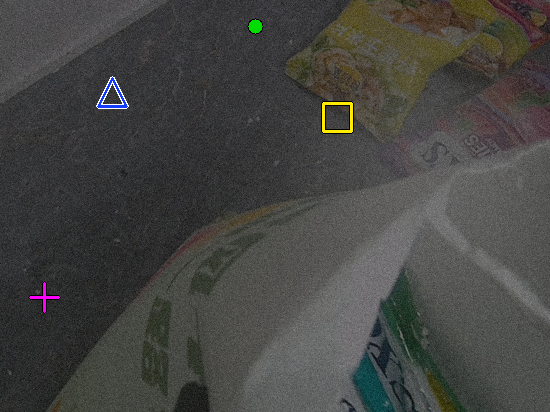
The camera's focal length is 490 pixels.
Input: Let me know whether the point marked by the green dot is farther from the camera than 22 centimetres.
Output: Yep.
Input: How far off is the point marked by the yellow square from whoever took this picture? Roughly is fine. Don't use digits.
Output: Forty-seven centimetres.
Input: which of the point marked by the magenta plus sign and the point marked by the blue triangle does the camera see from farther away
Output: The point marked by the blue triangle.
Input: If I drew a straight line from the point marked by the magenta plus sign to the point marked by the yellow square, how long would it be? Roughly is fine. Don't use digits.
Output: Thirty centimetres.
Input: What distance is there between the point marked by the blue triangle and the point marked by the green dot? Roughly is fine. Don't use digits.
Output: Seventeen centimetres.
